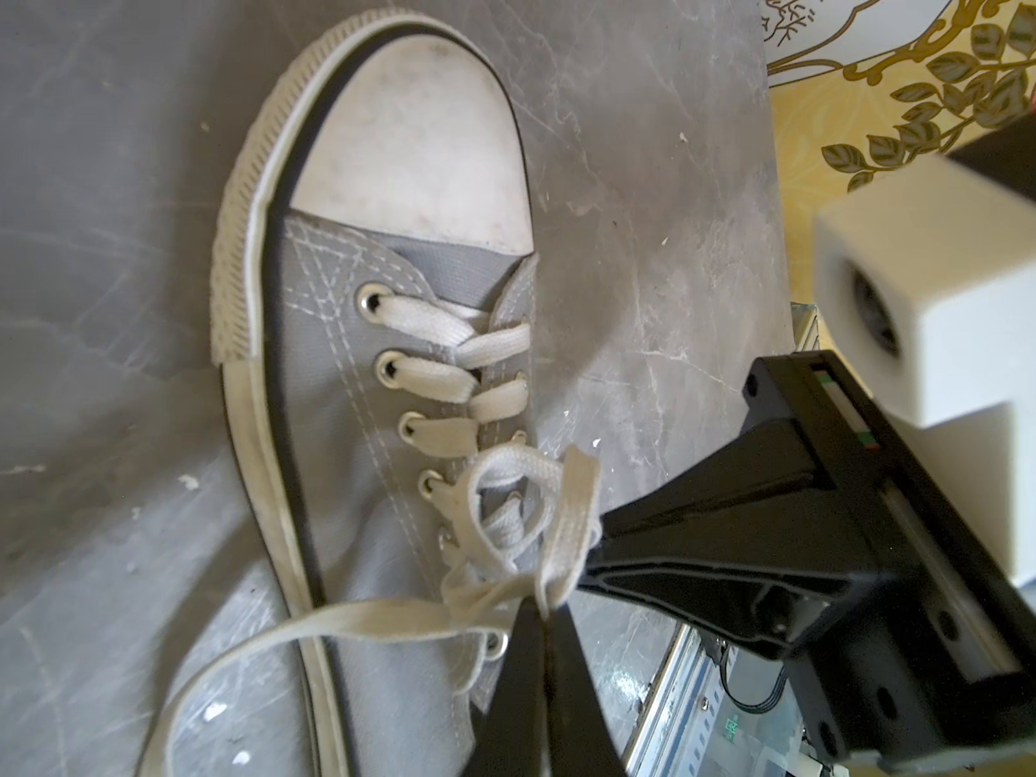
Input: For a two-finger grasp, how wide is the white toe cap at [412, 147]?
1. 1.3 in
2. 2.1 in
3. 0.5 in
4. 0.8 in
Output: 2.
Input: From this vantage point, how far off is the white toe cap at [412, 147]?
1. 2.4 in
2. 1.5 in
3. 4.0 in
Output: 3.
